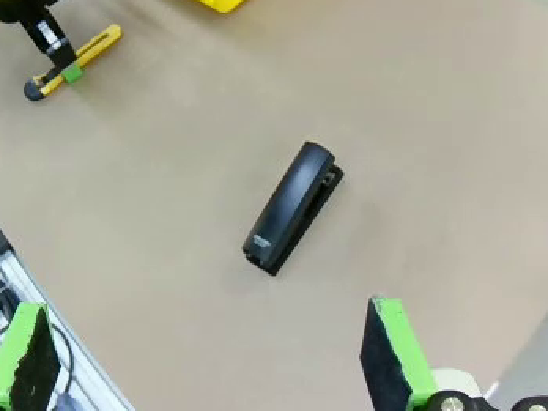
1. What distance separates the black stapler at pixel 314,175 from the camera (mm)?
483
